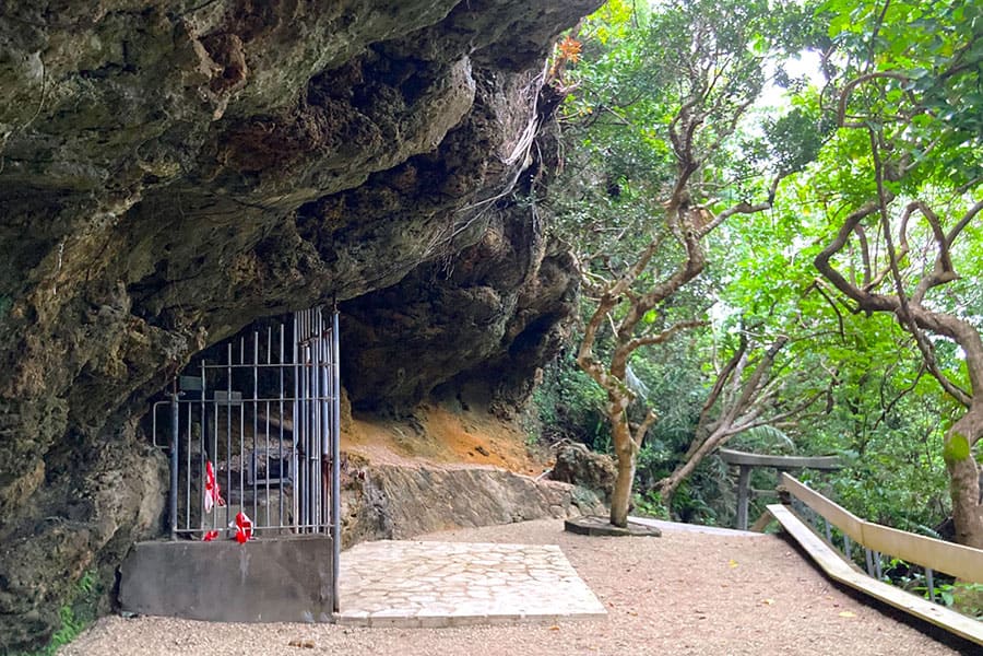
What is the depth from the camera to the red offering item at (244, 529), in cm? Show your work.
Edge pixels: (243, 512), (243, 543)
Real size across the view ~ 26.4 cm
Size in the image = 543 - 512 = 31 px
Focal length ~ 770 px
Distance = focal length * real size / size in the image = 770 * 26.4 / 31 = 655.7 cm
